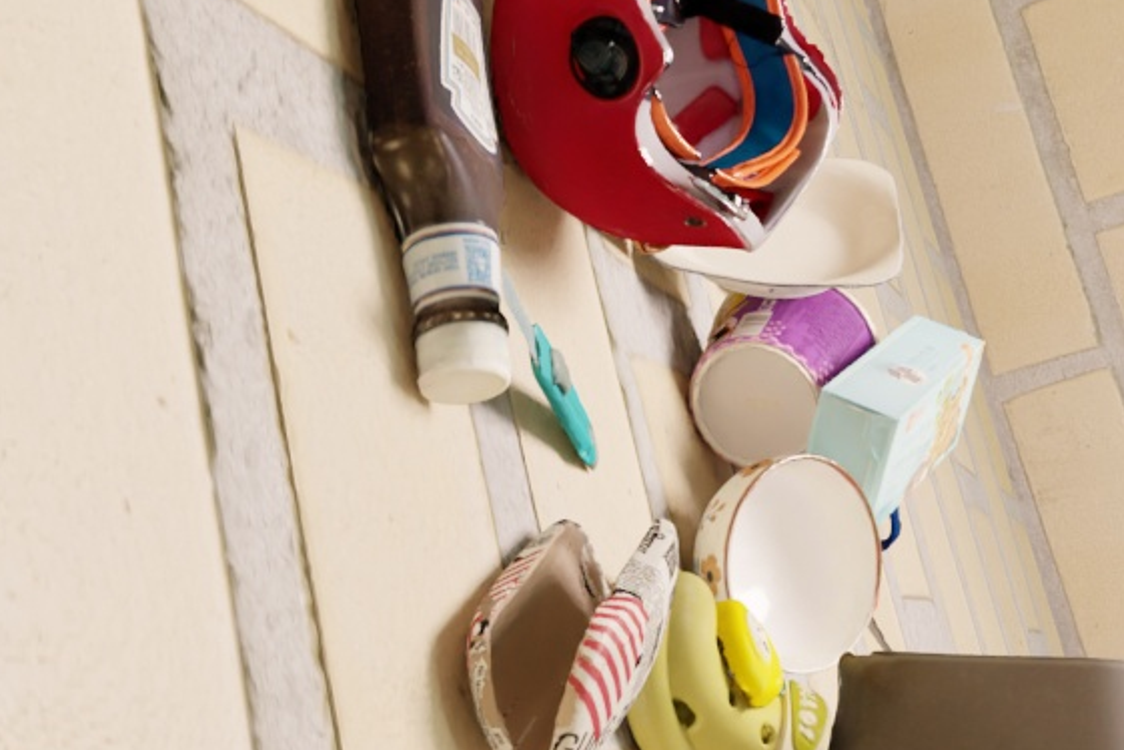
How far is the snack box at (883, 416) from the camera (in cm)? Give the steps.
Edge pixels: (981, 340), (870, 511)
Real span across the line of sight ≈ 12.1 cm
Apparent span = sqrt((981 - 870)^2 + (511 - 340)^2) = 204 px
Focal length ≈ 1840 px
Depth = focal length * real span / apparent span = 1840 * 12.1 / 204 = 109.1 cm
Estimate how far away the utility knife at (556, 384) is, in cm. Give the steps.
Edge pixels: (507, 274), (593, 469)
Real span across the line of sight ≈ 9.1 cm
Apparent span = sqrt((593 - 507)^2 + (469 - 274)^2) = 213 px
Depth = focal length * real span / apparent span = 1840 * 9.1 / 213 = 78.6 cm
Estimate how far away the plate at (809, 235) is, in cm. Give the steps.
Edge pixels: (649, 250), (901, 219)
Real span across the line of sight ≈ 15.8 cm
Apparent span = sqrt((901 - 649)^2 + (250 - 219)^2) = 254 px
Depth = focal length * real span / apparent span = 1840 * 15.8 / 254 = 114.5 cm
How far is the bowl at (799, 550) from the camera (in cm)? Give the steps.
Edge pixels: (726, 480), (866, 631)
Real span across the line of sight ≈ 11.1 cm
Apparent span = sqrt((866 - 726)^2 + (631 - 480)^2) = 206 px
Depth = focal length * real span / apparent span = 1840 * 11.1 / 206 = 99.1 cm
